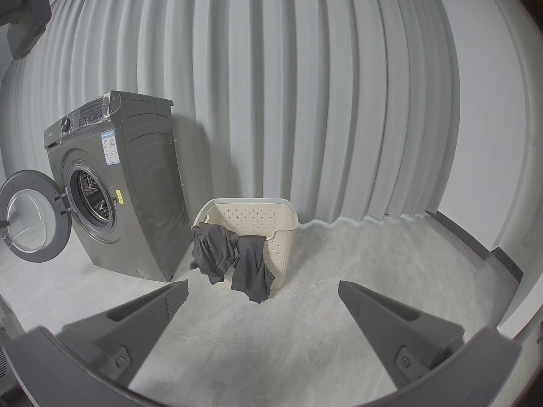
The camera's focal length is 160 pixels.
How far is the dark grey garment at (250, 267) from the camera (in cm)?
56.0
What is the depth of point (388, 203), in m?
1.078
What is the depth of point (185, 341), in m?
0.452
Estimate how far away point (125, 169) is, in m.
0.445
